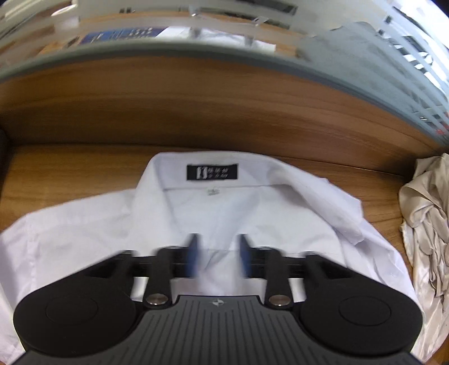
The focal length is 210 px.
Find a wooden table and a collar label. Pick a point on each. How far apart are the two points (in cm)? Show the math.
Wooden table: at (70, 174), depth ≈ 22.0 cm
Collar label: at (212, 172), depth ≈ 24.0 cm
Offset across the image ≈ 18.6 cm
Depth offset = 24.0 - 22.0 = 2.0 cm
Straight-line distance = √(offset across the image² + depth offset²) = √(18.6² + 2.0²) = 18.7 cm
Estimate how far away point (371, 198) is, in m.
0.30
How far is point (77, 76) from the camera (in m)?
0.15
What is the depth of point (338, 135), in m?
0.25
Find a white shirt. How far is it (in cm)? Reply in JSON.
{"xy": [238, 213], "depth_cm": 23.2}
